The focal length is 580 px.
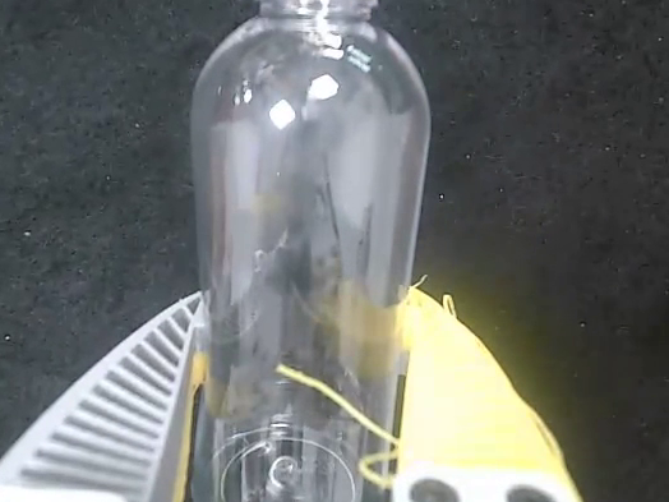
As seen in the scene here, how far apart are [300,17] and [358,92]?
17 mm

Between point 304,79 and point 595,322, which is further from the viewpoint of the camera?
point 595,322

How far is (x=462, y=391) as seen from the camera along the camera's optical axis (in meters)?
0.099

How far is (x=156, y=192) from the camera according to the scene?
6.85 inches

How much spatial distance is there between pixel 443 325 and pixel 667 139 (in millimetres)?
122

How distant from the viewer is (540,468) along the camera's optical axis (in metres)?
0.085

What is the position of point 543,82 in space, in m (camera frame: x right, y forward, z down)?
(0.065, 0.186, -0.053)

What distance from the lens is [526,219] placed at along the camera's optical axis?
187mm

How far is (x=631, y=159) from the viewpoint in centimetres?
19.0

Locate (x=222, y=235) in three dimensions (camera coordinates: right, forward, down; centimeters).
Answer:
(-2.0, 10.5, -0.3)

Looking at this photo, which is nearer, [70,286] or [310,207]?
[310,207]

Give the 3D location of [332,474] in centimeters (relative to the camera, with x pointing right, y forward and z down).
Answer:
(0.0, 11.5, 4.3)

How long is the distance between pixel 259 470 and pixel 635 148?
0.499ft

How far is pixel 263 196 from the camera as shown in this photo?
0.099 metres

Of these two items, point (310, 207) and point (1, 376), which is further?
point (1, 376)

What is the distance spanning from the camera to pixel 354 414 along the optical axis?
0.113 meters

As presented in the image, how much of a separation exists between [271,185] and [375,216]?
0.019 metres

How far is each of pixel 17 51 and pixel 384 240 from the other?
0.448ft

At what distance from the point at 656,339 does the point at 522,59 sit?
3.85 inches

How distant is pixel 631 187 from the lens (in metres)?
0.190

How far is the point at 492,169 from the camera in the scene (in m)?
0.185
